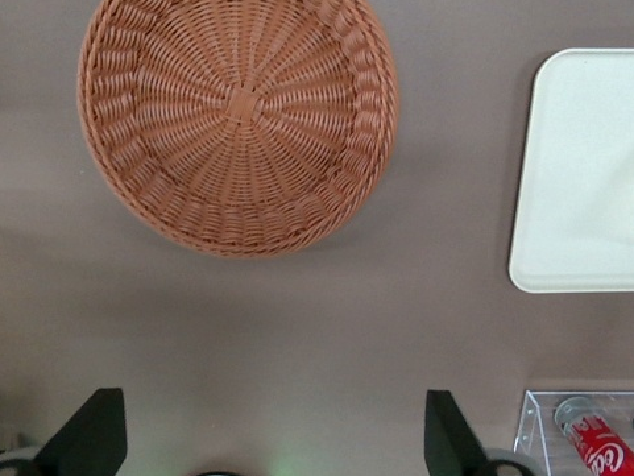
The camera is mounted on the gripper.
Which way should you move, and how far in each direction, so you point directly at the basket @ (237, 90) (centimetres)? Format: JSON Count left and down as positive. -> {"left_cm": 6.4, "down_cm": -13.4}
